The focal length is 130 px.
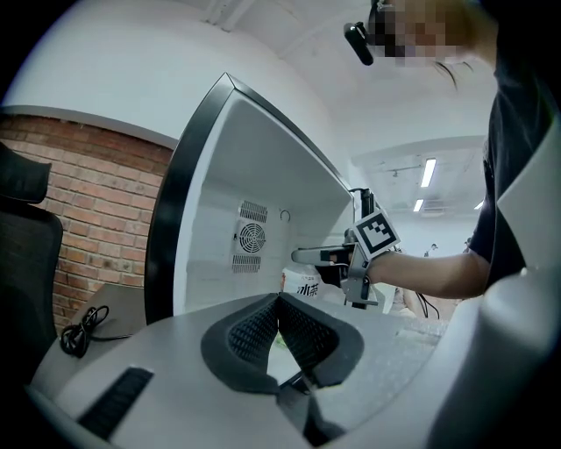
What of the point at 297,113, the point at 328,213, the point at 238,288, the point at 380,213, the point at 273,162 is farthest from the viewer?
the point at 297,113

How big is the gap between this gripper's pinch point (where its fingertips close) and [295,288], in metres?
0.144

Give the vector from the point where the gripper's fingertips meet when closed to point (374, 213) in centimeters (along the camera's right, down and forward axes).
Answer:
(15.3, -7.2, 8.7)

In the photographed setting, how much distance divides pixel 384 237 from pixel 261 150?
0.247m

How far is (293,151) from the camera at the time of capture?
0.206 metres

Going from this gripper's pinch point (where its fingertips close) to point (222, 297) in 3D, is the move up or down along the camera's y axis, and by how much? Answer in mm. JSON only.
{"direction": "down", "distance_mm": 138}

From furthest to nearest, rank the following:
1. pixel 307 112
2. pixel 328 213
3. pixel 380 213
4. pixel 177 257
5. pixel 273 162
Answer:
pixel 307 112, pixel 328 213, pixel 273 162, pixel 380 213, pixel 177 257

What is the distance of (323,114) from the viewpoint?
4.835ft

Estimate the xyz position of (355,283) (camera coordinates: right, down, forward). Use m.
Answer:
(0.132, 0.104, 0.202)

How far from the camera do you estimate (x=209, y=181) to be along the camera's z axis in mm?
286

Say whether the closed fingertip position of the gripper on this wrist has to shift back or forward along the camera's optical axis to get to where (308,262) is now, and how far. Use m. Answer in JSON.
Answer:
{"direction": "forward", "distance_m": 0.137}

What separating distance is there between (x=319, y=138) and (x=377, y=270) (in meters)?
1.519

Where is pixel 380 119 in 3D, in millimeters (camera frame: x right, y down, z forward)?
(1203, -1252, 1095)

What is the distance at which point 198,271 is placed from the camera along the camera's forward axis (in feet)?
0.881

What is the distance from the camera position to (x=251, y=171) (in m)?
0.264

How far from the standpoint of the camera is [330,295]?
347 mm

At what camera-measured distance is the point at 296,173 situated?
26.6cm

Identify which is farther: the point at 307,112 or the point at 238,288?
the point at 307,112

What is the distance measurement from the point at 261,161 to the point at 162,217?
0.198m

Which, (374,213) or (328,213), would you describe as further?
(328,213)

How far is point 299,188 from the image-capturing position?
326 millimetres

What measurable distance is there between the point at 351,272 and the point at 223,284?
11.65 inches

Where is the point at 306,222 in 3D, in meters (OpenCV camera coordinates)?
(0.093, -0.008, 0.458)

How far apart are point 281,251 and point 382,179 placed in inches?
145.03

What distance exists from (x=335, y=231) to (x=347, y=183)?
5.63 inches

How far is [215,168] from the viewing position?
24.6 centimetres
